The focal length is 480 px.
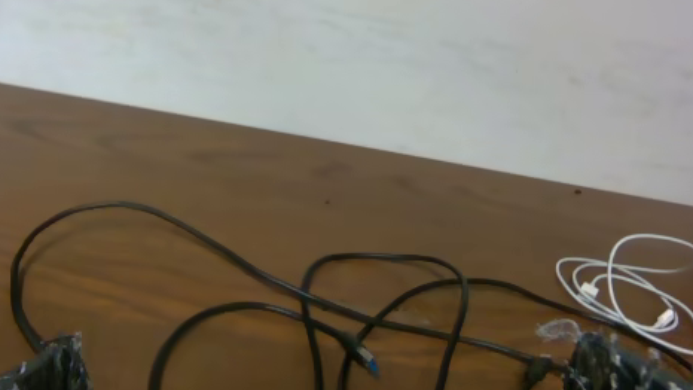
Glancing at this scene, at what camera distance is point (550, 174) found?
632 millimetres

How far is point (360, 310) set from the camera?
356 mm

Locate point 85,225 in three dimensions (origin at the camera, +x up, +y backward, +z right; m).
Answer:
(-0.025, -0.374, -0.210)

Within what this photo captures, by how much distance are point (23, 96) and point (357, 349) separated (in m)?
0.513

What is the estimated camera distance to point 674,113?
59.5 cm

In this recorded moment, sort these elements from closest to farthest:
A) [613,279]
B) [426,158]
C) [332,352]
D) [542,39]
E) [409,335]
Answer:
1. [332,352]
2. [409,335]
3. [613,279]
4. [542,39]
5. [426,158]

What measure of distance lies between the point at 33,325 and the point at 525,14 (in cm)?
54.1

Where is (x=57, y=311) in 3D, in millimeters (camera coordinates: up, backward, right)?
(-75, -295, -186)

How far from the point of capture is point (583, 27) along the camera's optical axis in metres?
0.547

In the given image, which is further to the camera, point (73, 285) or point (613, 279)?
point (613, 279)

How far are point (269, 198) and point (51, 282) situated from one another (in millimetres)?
205

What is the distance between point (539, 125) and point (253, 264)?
1.323 ft

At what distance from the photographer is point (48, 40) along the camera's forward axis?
1.805 feet

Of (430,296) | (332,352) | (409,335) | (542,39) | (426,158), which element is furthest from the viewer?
(426,158)

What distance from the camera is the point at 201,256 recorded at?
371 mm

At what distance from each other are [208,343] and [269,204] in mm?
178

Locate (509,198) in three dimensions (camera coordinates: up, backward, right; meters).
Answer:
(-0.005, -0.571, 0.187)

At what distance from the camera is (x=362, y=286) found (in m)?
0.380

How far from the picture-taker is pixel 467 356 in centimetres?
33.8

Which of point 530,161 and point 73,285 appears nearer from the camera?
point 73,285

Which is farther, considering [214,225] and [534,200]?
[534,200]

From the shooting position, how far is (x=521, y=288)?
0.420m

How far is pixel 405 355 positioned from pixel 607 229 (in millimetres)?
344
